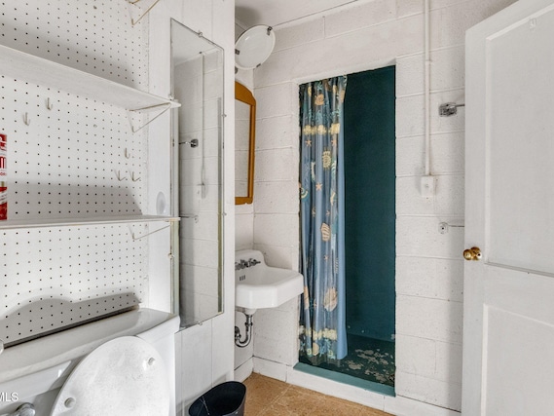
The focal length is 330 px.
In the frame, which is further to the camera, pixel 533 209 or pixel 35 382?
pixel 533 209

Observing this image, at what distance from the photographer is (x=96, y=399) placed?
921mm

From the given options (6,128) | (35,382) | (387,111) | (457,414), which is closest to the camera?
(35,382)

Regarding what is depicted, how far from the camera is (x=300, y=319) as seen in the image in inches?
90.6

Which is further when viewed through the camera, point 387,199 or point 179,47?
point 387,199

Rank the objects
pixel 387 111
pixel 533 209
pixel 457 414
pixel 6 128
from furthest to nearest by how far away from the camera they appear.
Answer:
pixel 387 111 → pixel 457 414 → pixel 533 209 → pixel 6 128

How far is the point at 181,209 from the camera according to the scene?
149cm

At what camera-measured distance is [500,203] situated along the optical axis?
1406 mm

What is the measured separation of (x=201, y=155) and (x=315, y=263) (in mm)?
1102

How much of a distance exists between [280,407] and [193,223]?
122 centimetres

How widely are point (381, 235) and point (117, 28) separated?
7.41ft

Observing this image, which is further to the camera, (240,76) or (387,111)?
(387,111)

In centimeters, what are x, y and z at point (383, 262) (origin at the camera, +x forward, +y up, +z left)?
(273, -45, -87)

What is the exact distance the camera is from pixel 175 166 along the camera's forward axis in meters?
1.45

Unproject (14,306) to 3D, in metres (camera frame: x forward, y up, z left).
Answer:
(0.98, -0.29, 0.77)

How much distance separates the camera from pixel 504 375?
4.56 ft

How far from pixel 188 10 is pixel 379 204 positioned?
6.38ft

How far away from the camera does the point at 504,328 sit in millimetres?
1391

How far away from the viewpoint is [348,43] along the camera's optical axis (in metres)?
2.00

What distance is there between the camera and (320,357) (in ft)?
7.53

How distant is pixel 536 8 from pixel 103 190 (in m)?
1.77

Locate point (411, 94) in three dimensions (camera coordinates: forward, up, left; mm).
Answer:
(1825, 627, -740)

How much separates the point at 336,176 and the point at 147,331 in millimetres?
1488
